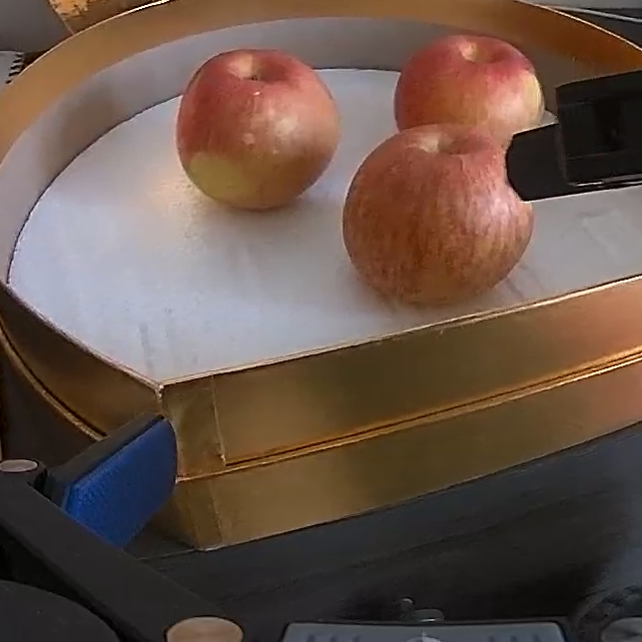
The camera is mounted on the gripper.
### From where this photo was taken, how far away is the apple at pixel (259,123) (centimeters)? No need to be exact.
approx. 32 centimeters

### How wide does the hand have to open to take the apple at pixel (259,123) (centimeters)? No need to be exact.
approx. 8 centimeters

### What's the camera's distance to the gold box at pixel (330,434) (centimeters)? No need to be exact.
approx. 22 centimeters

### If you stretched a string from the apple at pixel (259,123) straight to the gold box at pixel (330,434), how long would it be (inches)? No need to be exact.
approx. 6 inches

